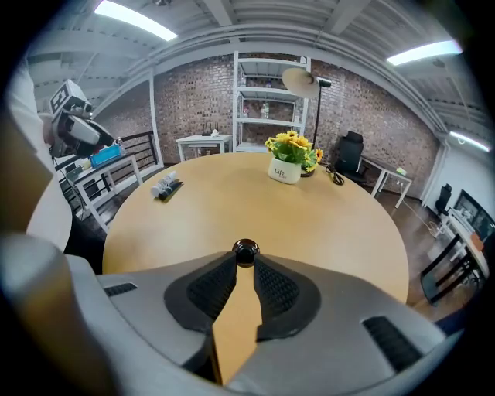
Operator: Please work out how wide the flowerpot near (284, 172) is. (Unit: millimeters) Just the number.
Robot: 73
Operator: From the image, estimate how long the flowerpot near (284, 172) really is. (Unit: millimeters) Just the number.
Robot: 127
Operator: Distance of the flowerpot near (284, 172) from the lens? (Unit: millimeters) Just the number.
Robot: 408
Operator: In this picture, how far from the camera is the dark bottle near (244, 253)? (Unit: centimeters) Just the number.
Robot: 10.7
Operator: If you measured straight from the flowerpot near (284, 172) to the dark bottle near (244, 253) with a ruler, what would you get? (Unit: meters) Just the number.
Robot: 0.360
